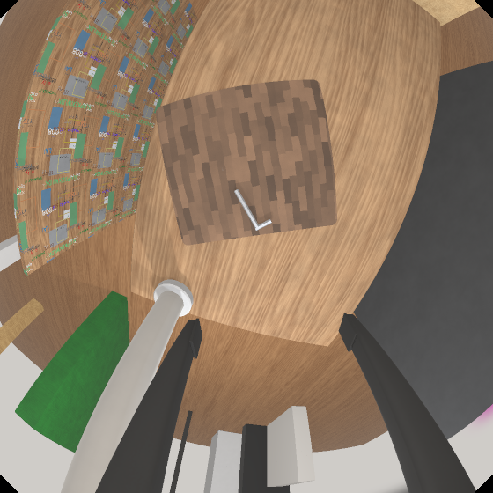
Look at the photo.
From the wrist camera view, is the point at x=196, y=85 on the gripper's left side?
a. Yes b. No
a. Yes
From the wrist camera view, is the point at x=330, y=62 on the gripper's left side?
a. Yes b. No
b. No
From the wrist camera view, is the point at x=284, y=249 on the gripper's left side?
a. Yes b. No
b. No
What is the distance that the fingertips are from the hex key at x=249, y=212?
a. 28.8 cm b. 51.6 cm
a. 28.8 cm
